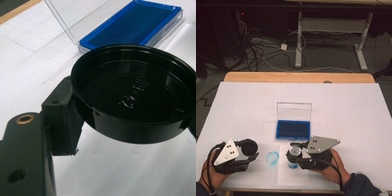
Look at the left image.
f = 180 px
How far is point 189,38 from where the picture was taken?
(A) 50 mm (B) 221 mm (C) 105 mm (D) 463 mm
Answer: (B)
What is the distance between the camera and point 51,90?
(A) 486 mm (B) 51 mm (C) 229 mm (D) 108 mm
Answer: (C)
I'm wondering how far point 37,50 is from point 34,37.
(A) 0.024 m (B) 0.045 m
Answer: (B)
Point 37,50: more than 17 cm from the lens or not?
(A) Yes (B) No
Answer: (A)
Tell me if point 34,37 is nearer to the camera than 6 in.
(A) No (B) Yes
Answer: (A)
